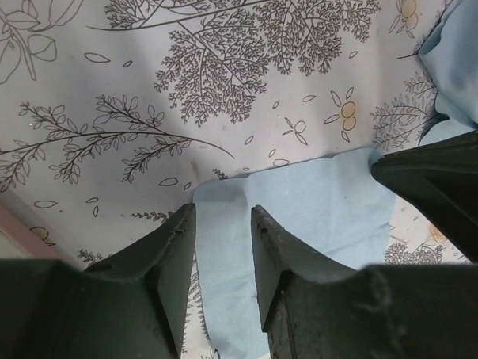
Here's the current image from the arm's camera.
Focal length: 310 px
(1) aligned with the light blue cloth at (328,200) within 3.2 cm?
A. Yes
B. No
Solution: B. No
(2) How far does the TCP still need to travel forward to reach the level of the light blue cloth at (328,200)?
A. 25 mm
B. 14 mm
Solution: A. 25 mm
